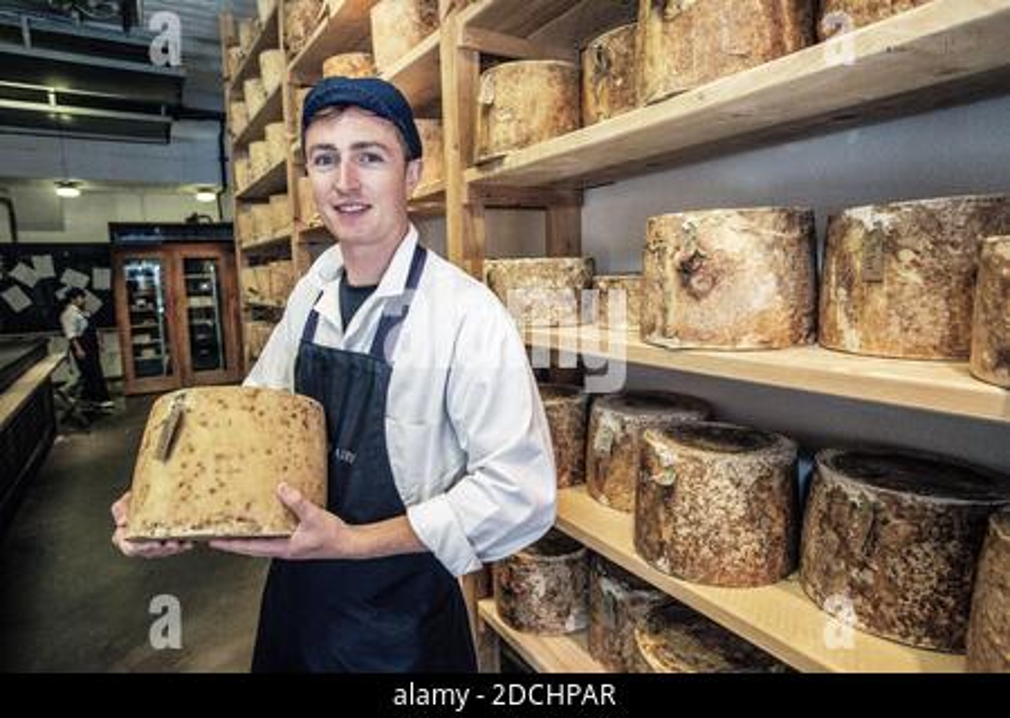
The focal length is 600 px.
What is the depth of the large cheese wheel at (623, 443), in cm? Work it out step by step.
Edge pixels: (588, 415), (712, 415)
True span ≈ 29.1 cm
Apparent span = 712 - 588 = 124 px
Distance from the camera = focal length × true span / apparent span = 600 × 29.1 / 124 = 140.8 cm
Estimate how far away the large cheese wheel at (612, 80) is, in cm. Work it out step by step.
Edge pixels: (609, 30), (609, 118)
True span ≈ 18.8 cm
Apparent span = 118 - 30 = 88 px
Distance from the camera = focal length × true span / apparent span = 600 × 18.8 / 88 = 128.2 cm
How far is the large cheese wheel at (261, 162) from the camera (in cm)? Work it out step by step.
Edge pixels: (257, 140), (259, 178)
True span ≈ 25.4 cm
Apparent span = √((259 - 257)² + (178 - 140)²) = 38 px
Distance from the camera = focal length × true span / apparent span = 600 × 25.4 / 38 = 401.1 cm
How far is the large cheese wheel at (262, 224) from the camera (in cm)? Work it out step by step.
Edge pixels: (260, 203), (263, 240)
True span ≈ 25.4 cm
Apparent span = √((263 - 260)² + (240 - 203)²) = 37 px
Distance from the camera = focal length × true span / apparent span = 600 × 25.4 / 37 = 411.9 cm
